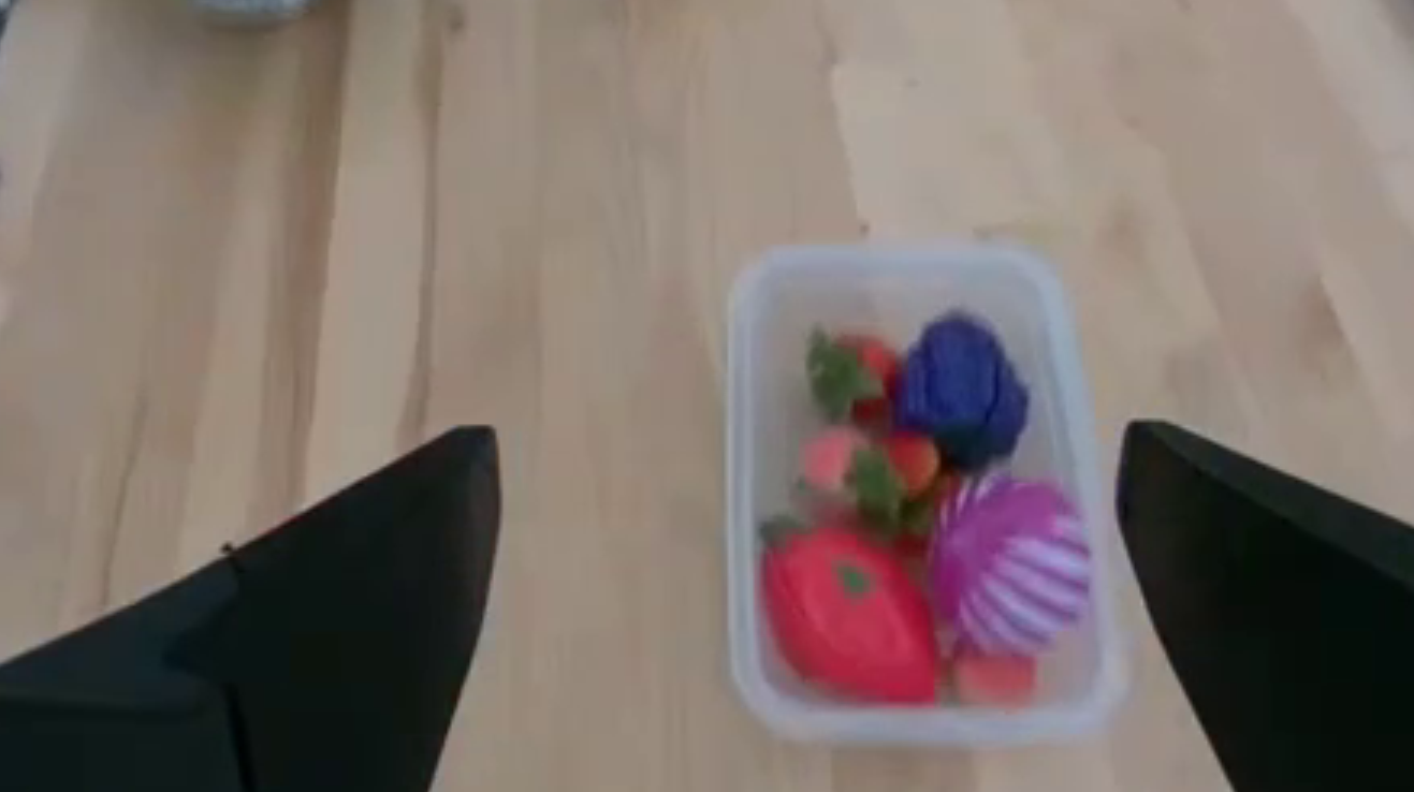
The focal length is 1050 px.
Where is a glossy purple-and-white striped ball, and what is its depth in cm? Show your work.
Pixel: (1012, 568)
Endpoints: (1011, 478), (1011, 651)
Apparent size = 651 - 478 = 173 px
Real size ≈ 5.2 cm
Depth = focal length × real size / apparent size = 1050 × 5.2 / 173 = 31.6 cm
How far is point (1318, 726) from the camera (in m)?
0.076
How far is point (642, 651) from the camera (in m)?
0.371
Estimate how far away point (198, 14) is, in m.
0.540
